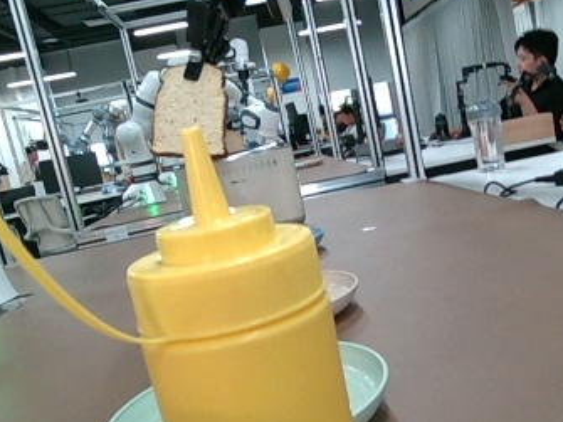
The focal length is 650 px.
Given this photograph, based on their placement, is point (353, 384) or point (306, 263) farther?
point (353, 384)

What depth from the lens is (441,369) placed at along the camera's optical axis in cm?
48.6

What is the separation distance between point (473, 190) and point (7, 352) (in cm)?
96.6

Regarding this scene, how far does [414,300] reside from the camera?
2.240ft

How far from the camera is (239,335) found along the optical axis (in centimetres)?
18.9

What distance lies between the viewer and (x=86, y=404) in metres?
0.584

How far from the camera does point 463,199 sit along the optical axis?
131.2 centimetres

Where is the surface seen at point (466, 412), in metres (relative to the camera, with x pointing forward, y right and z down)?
(0.405, 0.120, 0.131)

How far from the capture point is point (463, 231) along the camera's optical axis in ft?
3.231

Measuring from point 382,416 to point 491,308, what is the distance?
0.221m

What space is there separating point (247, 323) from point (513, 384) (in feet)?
1.013

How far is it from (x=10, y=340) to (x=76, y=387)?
1.036 ft

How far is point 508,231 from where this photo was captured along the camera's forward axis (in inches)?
35.98

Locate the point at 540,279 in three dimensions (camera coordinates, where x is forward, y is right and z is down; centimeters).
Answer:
(65.2, 26.9, 7.1)

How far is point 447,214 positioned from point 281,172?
0.384m

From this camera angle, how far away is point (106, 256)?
1563 millimetres

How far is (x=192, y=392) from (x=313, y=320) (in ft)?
0.141

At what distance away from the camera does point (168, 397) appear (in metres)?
0.202

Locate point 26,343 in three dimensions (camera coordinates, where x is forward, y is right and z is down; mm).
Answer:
(865, -330, 174)
